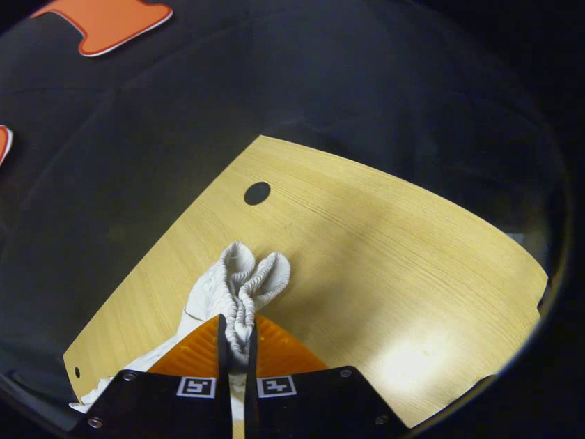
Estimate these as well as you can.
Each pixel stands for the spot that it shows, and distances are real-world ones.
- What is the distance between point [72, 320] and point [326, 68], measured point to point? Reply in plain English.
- From point [72, 320] to point [326, 68] it is 96.0 centimeters.
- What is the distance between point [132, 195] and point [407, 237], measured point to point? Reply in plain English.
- From point [132, 195] to point [407, 237] it is 41.7 centimeters.
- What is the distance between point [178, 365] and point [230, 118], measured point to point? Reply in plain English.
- From point [178, 365] to point [230, 118] it is 43.3 centimeters.
